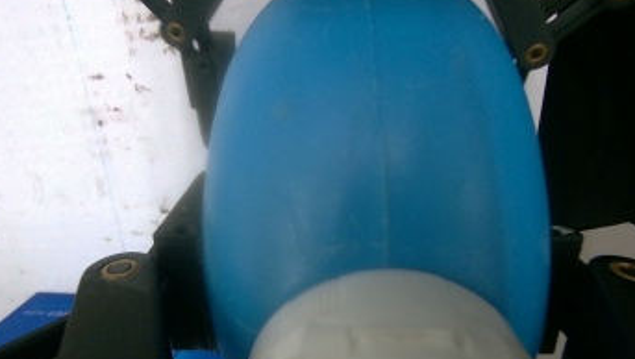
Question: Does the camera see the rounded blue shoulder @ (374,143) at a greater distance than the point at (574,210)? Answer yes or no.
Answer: No

